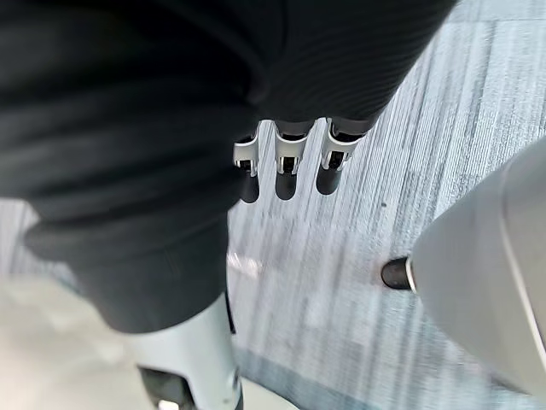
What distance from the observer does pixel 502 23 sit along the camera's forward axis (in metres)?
0.48

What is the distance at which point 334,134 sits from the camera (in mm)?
133

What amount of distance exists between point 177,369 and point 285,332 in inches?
23.64

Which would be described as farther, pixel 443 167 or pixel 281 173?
pixel 443 167

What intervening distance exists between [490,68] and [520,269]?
574 mm

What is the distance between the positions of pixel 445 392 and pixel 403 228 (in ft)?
1.02

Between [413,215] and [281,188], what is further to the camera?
[413,215]

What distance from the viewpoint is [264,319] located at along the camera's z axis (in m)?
0.63

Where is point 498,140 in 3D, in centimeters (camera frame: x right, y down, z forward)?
(42.7, -13.7, 47.3)

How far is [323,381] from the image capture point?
56.6 cm

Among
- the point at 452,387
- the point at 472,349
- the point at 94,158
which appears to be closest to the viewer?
the point at 94,158

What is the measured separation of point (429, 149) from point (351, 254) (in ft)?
0.86

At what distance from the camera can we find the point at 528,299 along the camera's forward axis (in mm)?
109

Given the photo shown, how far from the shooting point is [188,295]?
2.29 inches

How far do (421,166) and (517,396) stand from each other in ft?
1.44

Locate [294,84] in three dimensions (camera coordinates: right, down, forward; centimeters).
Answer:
(0.8, -3.6, 7.0)

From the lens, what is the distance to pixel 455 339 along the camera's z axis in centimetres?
15.7

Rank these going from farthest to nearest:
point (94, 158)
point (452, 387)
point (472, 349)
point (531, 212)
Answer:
point (452, 387) → point (472, 349) → point (531, 212) → point (94, 158)

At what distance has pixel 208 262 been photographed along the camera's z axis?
6.0 cm

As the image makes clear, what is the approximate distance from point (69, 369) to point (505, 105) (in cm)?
97.8

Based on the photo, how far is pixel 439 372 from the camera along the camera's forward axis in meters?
0.48

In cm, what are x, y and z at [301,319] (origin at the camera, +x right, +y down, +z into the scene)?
(8.0, 23.9, 59.5)

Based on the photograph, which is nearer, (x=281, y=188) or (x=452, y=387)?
(x=281, y=188)
